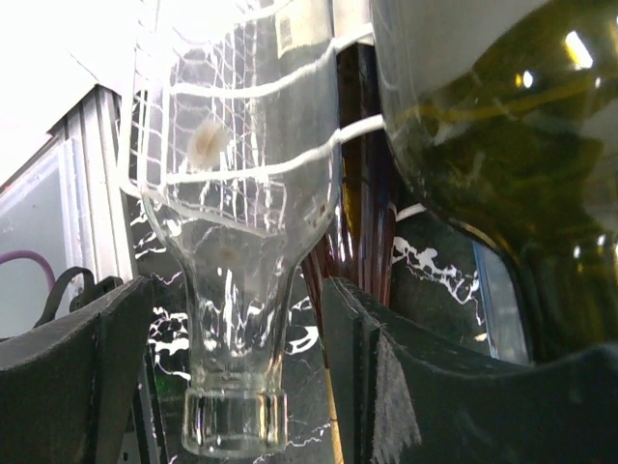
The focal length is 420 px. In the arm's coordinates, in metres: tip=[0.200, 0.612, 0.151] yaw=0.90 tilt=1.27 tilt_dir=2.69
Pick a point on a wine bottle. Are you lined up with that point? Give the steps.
Wine bottle: pixel (524, 99)
Going straight down, the gripper lands at: (237, 285)
Gap right in the picture ≈ 0.093 m
Gap up in the picture ≈ 0.016 m
Picture right, in the arm's axes = (cos(yaw), sin(yaw)) = (cos(0.90), sin(0.90)) = (0.622, 0.783)
Picture up, in the arm's axes = (-sin(yaw), cos(yaw)) = (-0.783, 0.622)
Move = gap right * picture right + gap up * picture up = 0.093 * (0.622, 0.783) + 0.016 * (-0.783, 0.622) = (0.045, 0.083) m
New position = tip + move = (0.200, 0.612) + (0.045, 0.083) = (0.245, 0.695) m
Distance to move = sqrt(0.045^2 + 0.083^2) = 0.094 m
Lined up (within 0.02 m)? 0.094 >= 0.02, so no
